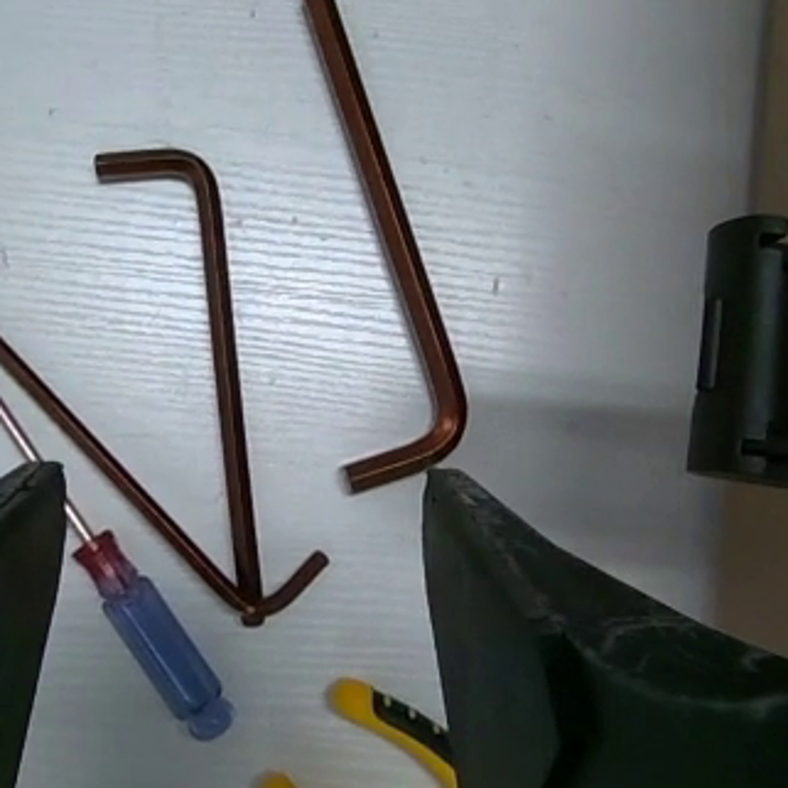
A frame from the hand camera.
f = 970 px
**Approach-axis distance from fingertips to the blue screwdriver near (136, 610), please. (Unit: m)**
0.054

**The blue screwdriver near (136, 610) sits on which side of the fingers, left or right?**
left

